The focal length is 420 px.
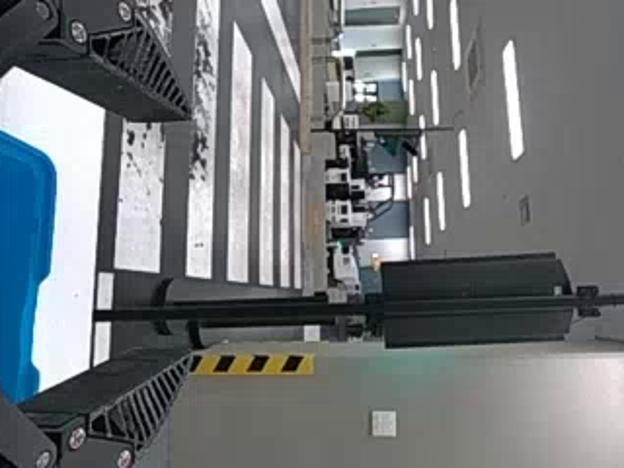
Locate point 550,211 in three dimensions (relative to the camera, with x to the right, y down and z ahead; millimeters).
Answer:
(2065, -194, 3503)

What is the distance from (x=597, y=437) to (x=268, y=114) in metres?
3.952

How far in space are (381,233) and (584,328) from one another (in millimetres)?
5301

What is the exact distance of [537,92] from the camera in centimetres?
378.9

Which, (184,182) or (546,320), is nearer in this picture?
(546,320)

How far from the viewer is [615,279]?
2630mm

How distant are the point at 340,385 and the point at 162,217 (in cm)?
131.5

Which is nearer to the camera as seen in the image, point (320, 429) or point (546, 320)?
point (546, 320)

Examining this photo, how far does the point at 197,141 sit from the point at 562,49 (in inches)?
118.28

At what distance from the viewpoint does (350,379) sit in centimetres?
224.6

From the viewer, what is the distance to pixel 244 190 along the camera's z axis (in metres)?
3.755

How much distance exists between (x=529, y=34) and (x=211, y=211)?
11.430 feet

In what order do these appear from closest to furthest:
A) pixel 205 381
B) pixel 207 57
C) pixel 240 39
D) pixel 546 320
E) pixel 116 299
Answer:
pixel 546 320 < pixel 116 299 < pixel 205 381 < pixel 207 57 < pixel 240 39

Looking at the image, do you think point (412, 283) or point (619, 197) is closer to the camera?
point (412, 283)

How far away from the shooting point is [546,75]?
3.597 metres

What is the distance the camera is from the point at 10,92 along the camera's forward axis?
468mm

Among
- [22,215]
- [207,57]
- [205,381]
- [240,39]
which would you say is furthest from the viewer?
[240,39]

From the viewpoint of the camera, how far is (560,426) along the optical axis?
2.057m

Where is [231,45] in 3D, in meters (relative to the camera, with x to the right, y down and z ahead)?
(-0.654, -1.537, 3.490)

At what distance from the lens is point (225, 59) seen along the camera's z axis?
3355 millimetres

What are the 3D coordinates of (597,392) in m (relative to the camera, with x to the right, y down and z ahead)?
(1.471, 0.821, 2.063)

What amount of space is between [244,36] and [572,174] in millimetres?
3025

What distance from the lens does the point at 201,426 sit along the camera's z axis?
231.7cm
